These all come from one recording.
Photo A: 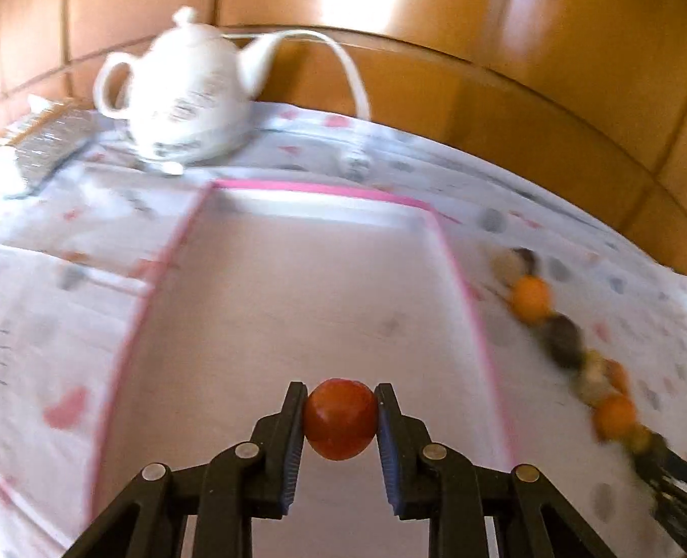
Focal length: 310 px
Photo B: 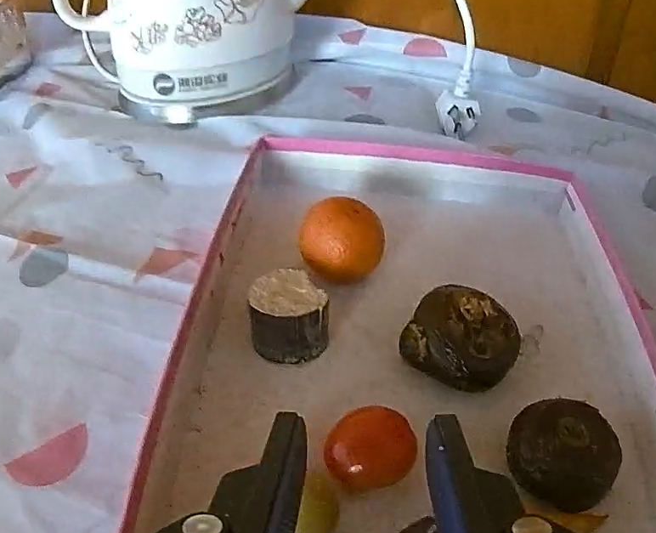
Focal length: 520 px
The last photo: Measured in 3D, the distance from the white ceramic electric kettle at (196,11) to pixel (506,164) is 228 mm.
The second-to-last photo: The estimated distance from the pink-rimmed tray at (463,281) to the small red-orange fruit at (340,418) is 136 mm.
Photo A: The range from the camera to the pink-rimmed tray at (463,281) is 196 mm.
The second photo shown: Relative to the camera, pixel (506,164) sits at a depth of 288 mm.
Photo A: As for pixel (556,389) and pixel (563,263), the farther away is pixel (563,263).
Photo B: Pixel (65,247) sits 264 mm from the camera.
